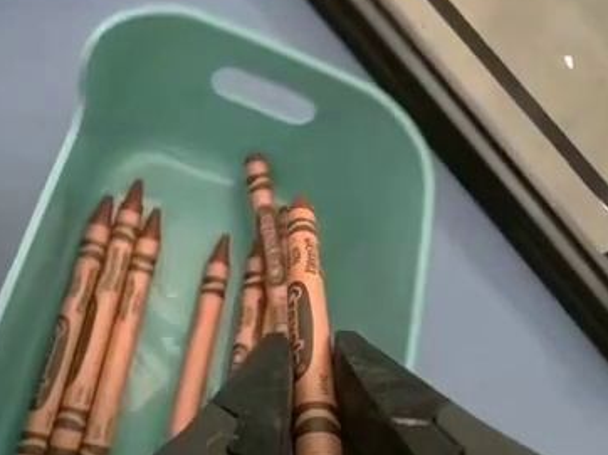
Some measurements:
Q1. When a scanner sweeps this picture from top to bottom, does it reach the brown crayon at x=71, y=418 later than the orange-brown crayon at x=76, y=308?
A1. yes

Q2. Which side of the image, left or right, is nearer to the orange-brown crayon at x=76, y=308?
A2. left

